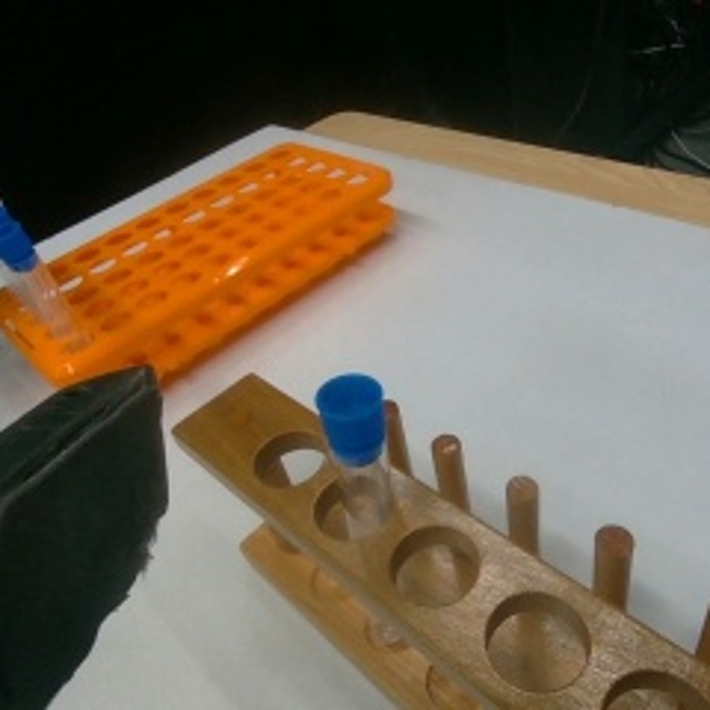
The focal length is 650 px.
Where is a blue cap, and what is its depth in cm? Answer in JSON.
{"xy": [347, 397], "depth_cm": 15.5}
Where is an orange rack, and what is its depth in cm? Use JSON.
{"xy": [170, 285], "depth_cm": 36.6}
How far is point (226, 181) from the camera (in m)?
0.469
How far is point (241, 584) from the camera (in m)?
0.265
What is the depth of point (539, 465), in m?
0.285
